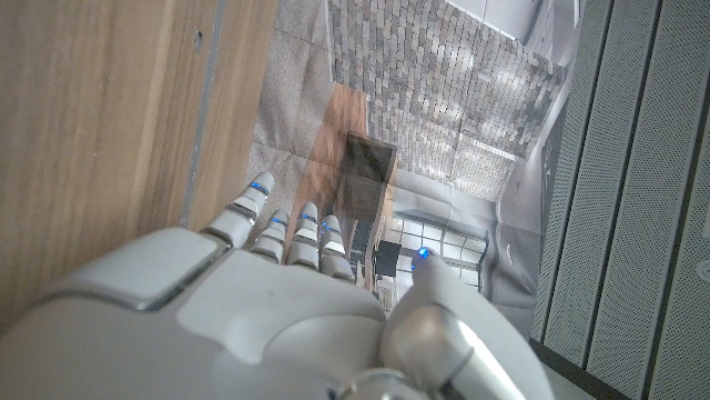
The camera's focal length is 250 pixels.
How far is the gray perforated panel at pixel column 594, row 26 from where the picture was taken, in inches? 52.8 inches
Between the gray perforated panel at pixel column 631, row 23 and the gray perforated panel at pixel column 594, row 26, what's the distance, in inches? 6.8 inches
